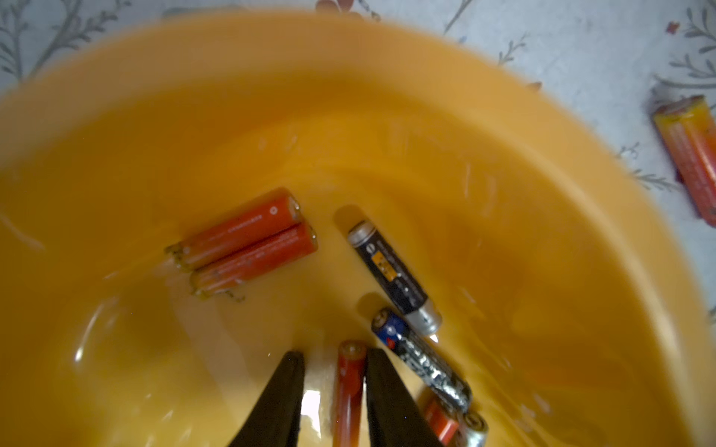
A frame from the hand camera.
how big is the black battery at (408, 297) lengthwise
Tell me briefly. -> Best guess, 1.6 inches.
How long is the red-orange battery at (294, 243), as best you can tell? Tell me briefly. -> It comes to about 1.7 inches.
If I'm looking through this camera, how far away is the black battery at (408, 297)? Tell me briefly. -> Roughly 3.1 inches.
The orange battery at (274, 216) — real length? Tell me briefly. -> 1.7 inches.
